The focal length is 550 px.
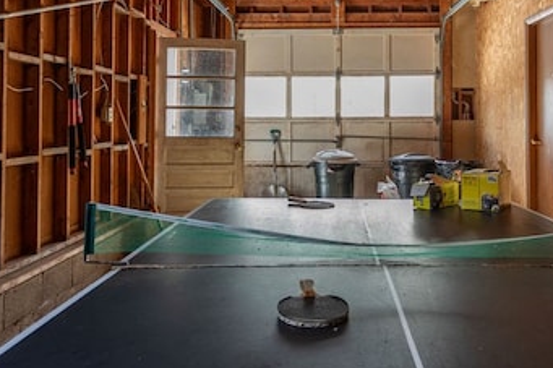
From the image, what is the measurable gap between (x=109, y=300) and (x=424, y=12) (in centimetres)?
769

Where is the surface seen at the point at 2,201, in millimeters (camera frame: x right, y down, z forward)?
(-1582, 103, 3448)

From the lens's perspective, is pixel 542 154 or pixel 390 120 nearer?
pixel 542 154

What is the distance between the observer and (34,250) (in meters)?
3.85

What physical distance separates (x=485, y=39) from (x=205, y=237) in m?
6.17

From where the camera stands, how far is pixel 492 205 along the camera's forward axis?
2.81m

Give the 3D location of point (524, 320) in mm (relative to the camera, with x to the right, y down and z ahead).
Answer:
(584, 321, 1241)

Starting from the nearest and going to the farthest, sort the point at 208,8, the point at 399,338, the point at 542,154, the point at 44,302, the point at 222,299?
the point at 399,338
the point at 222,299
the point at 44,302
the point at 542,154
the point at 208,8

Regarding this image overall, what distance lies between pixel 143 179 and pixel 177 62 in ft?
4.35

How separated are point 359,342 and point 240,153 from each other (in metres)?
4.66

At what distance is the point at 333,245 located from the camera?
1.96m

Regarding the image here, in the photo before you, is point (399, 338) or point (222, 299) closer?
point (399, 338)

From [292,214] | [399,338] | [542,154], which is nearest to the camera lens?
[399,338]

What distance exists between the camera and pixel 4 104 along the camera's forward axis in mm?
3446

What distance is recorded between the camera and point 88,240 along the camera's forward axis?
1.85 metres

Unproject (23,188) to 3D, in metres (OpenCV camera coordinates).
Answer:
(-1.64, 0.03, 3.86)

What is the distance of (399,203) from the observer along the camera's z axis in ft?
11.1

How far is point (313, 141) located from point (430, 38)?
2353 millimetres

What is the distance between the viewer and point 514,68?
19.3ft

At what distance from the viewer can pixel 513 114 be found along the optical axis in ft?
19.7

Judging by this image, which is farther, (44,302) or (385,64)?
(385,64)

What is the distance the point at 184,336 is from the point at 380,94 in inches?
289

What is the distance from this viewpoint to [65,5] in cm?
403
